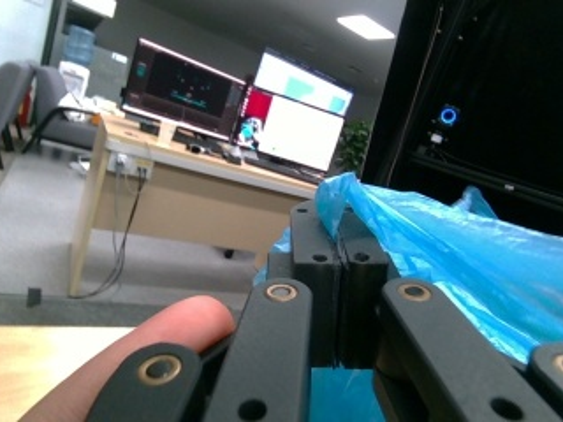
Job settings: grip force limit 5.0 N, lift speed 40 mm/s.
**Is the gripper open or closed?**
Closed

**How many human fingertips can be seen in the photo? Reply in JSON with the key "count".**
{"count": 1}

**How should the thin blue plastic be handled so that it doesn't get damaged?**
Gently, without tearing it

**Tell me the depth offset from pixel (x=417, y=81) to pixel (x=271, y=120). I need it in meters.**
~0.66 meters

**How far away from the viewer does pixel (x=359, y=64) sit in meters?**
~5.04 meters

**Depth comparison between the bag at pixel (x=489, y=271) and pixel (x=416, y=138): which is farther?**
pixel (x=416, y=138)

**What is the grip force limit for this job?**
The grip force limit is 5.0 N.

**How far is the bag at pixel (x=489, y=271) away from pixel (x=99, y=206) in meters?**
~1.70 meters

